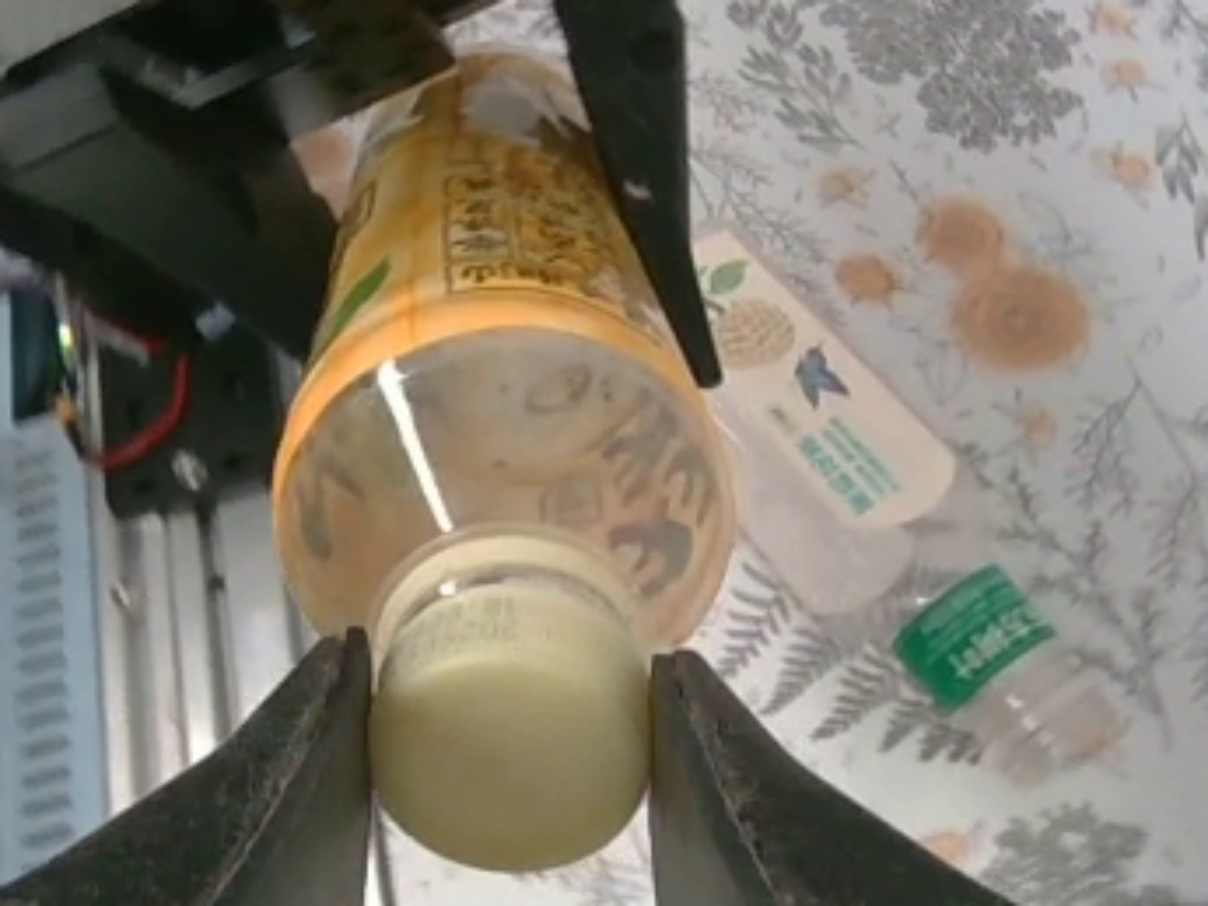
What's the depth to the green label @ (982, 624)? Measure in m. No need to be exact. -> Approximately 0.39m
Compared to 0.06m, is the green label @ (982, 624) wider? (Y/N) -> N
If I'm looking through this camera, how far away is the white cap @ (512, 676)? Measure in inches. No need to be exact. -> Approximately 5in
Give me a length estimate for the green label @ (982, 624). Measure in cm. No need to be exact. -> Approximately 4cm
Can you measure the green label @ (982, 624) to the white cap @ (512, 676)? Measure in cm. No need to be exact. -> Approximately 29cm
